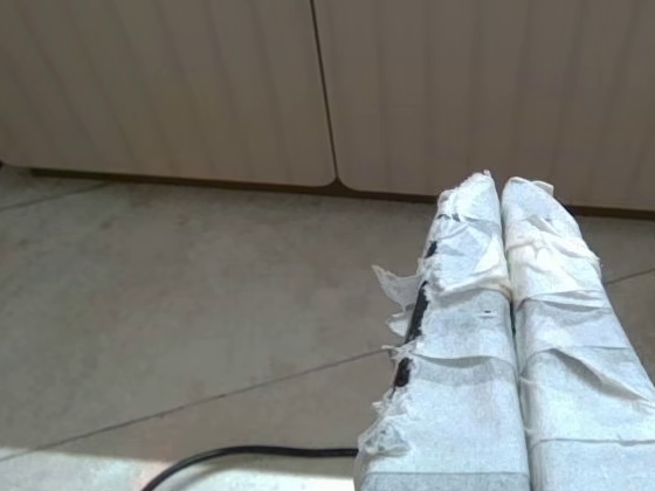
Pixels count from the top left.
measured depth of the spot at (x=222, y=164)	927 mm
relative depth the spot at (x=262, y=207) wrt the spot at (x=252, y=113)	134 mm
lens-to-spot at (x=611, y=184) distance	837 mm
